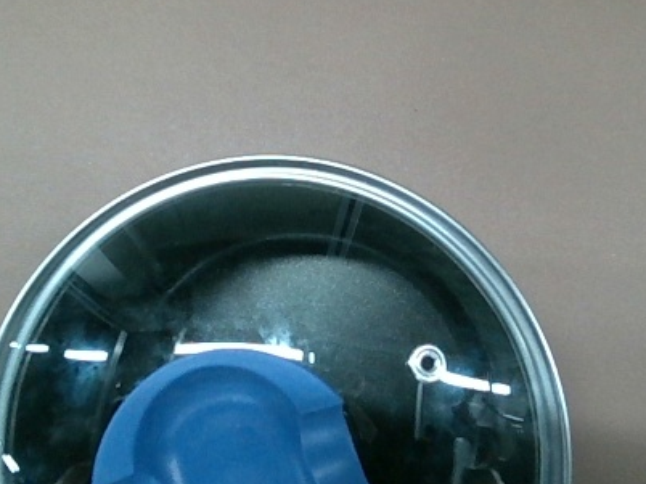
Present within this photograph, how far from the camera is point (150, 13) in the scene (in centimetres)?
28.2

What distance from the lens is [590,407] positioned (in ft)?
0.827

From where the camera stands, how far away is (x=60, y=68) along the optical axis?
28.1 cm

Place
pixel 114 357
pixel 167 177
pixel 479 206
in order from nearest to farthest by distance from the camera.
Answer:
pixel 167 177 < pixel 114 357 < pixel 479 206

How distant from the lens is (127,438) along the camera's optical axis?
13.0cm

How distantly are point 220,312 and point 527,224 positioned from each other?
0.133 meters

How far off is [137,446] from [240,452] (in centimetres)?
2.2

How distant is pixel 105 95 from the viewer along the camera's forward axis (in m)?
0.279

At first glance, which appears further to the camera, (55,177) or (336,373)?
(55,177)

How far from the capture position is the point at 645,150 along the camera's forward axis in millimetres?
262

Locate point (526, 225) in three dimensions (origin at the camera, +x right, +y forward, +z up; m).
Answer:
(0.086, 0.262, 0.007)

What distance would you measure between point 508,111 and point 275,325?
0.449 feet

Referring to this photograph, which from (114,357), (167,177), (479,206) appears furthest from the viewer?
(479,206)

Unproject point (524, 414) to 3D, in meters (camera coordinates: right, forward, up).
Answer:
(0.060, 0.185, -0.051)

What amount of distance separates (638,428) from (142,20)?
0.904 feet

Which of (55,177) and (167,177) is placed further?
(55,177)

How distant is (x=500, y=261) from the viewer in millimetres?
261

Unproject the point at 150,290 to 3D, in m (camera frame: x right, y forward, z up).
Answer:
(-0.059, 0.212, -0.016)

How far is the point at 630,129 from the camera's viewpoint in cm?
26.4

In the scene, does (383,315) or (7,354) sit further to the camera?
(383,315)

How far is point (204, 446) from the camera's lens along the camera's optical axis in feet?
0.435

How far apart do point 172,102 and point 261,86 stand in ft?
0.131

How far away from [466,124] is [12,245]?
0.206 meters
